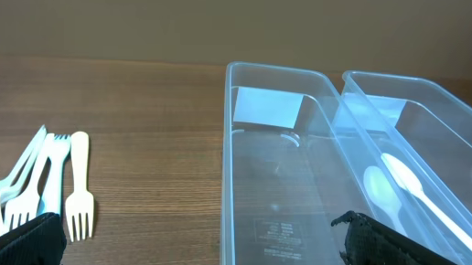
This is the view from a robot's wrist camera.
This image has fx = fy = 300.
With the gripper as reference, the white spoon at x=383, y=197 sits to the right.
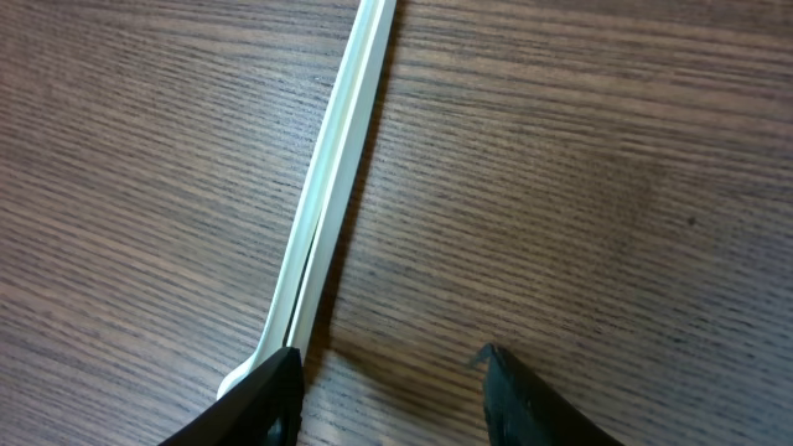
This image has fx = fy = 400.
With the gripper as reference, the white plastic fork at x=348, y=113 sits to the left.
